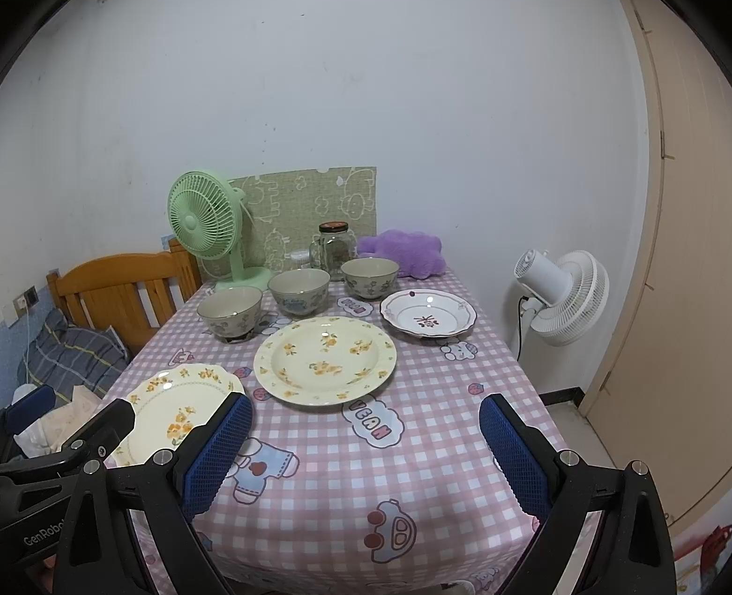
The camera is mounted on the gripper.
> Find the depth of the surface at column 281, row 209. In centimeters, please.
About 74.3 centimetres
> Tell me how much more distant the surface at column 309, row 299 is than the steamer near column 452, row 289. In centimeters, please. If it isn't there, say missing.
missing
> distance camera the surface at column 359, row 487
In centimeters, please.
About 24.7 centimetres
